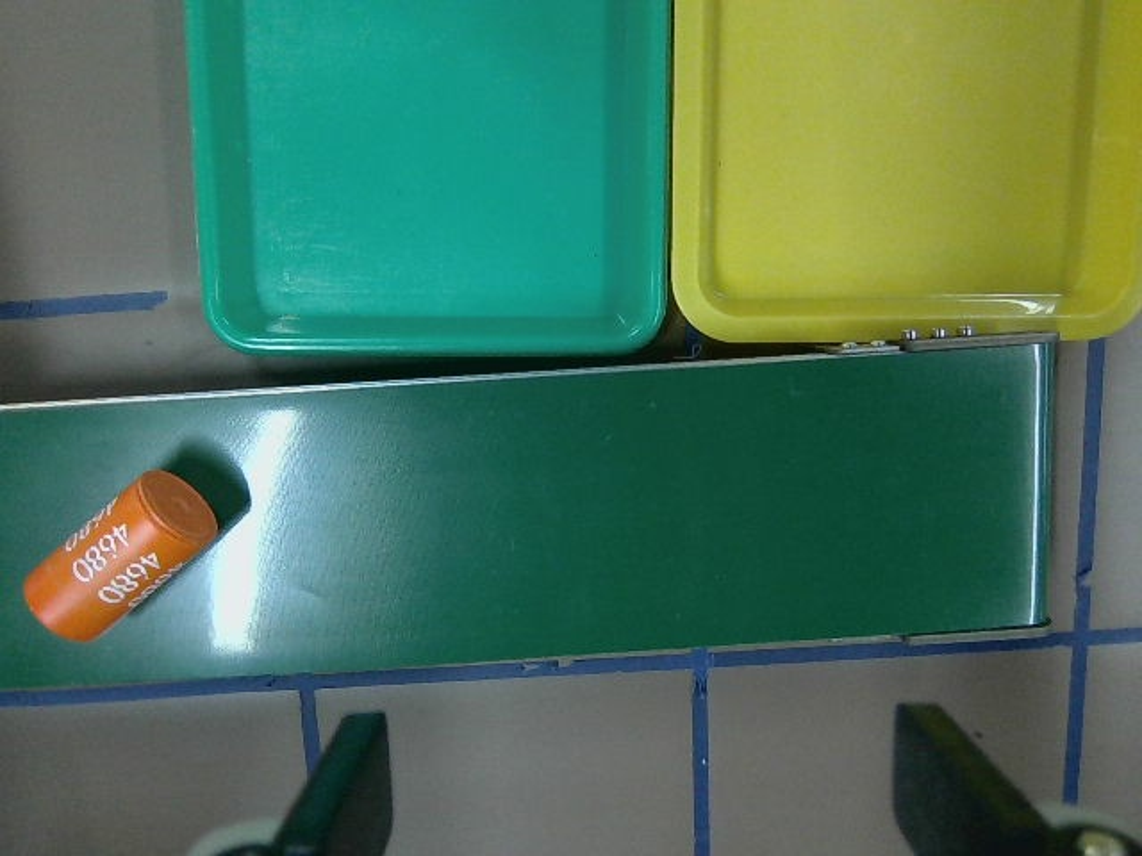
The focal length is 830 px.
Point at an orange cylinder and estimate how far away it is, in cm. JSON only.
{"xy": [156, 525], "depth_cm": 40.0}
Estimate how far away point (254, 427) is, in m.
0.420
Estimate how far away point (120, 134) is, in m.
0.459
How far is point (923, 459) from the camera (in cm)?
42.1
